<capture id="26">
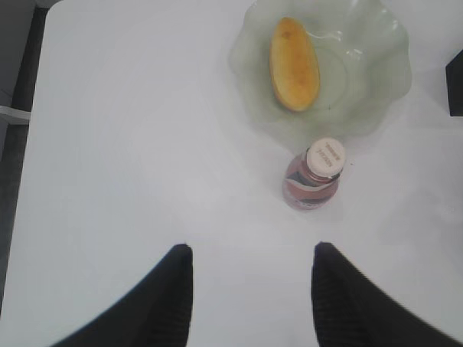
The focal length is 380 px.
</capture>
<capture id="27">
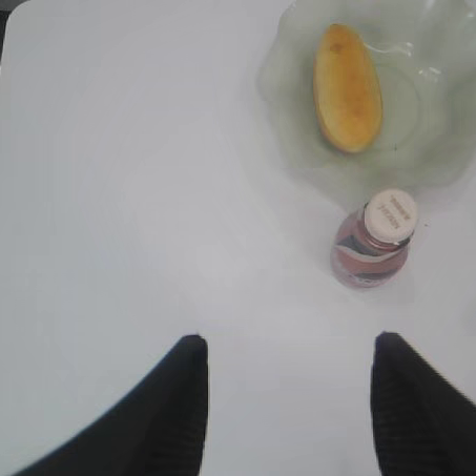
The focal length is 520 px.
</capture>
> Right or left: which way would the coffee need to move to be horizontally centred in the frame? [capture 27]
left
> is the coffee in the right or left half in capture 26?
right
